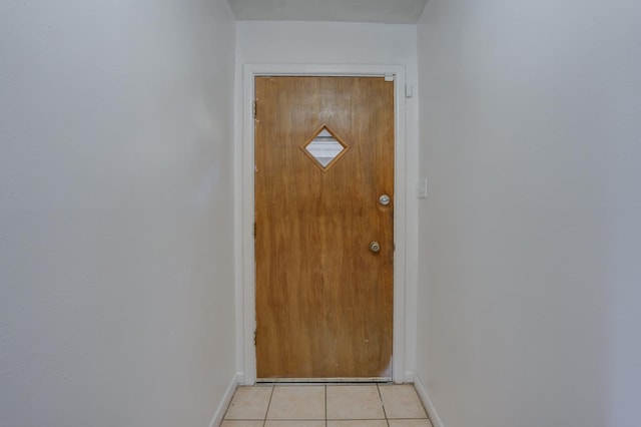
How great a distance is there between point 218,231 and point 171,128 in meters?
0.69

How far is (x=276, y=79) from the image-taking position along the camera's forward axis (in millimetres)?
2039

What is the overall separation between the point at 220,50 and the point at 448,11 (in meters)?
1.21

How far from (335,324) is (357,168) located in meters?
1.03

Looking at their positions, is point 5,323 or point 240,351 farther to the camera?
point 240,351

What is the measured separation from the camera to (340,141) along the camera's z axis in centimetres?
204

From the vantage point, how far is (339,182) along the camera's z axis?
6.68 feet

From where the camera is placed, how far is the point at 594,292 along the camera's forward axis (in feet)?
2.35

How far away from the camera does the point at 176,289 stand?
1234mm

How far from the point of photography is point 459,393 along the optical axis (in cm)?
140

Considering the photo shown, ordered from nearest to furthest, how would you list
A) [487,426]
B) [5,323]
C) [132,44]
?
[5,323], [132,44], [487,426]

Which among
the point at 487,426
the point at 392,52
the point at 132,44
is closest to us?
the point at 132,44

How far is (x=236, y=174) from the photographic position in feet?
6.65

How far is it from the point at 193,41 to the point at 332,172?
1.04 meters

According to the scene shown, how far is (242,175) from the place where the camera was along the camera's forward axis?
2025mm

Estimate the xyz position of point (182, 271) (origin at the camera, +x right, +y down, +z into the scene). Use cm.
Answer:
(-57, 24, 129)

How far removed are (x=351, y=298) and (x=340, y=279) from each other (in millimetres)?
145

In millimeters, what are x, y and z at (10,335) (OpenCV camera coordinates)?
(-579, 227, 583)

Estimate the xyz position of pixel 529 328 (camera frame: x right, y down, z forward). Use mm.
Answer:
(625, 343, 935)

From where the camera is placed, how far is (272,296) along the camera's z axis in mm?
2061

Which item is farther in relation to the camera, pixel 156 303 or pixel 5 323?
pixel 156 303

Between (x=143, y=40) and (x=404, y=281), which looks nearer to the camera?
(x=143, y=40)

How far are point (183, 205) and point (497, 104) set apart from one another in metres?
1.25
